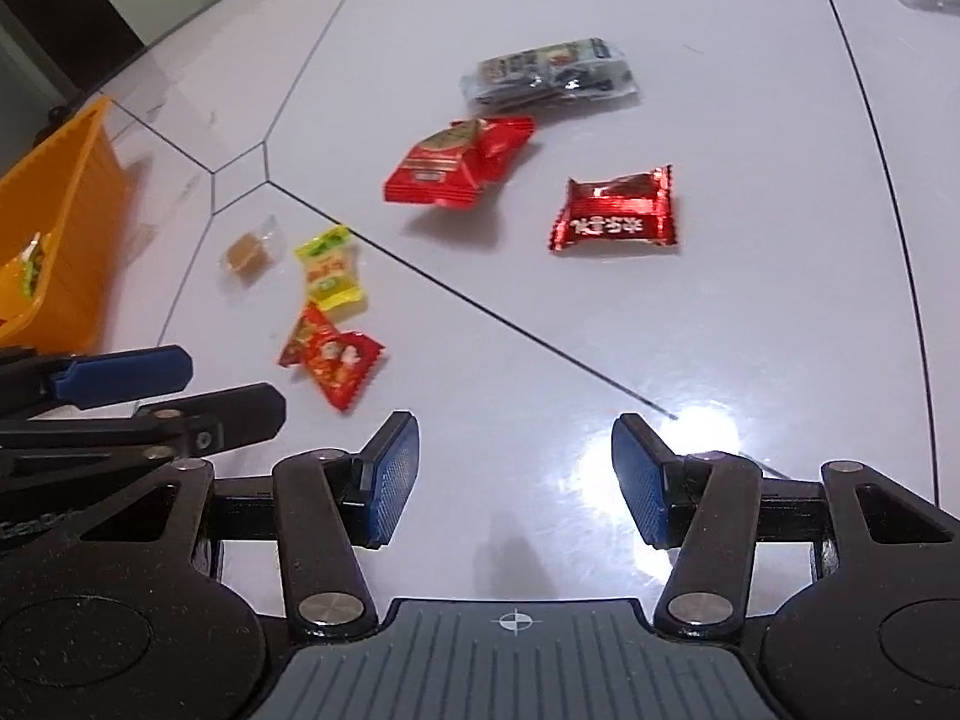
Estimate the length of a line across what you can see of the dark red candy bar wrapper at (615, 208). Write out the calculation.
Real size ≈ 4.7 cm
Edges: (562, 211), (671, 205)
Size in the image = √((671 - 562)² + (211 - 205)²) = 109 px
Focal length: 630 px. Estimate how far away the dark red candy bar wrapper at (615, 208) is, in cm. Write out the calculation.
Distance from the camera = focal length × real size / size in the image = 630 × 4.7 / 109 = 27.2 cm
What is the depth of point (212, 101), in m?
0.47
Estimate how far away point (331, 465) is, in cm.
9.4
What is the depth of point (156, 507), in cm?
7.6
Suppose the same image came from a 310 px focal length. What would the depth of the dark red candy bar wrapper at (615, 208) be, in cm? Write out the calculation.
Distance from the camera = focal length × real size / size in the image = 310 × 4.7 / 109 = 13.4 cm
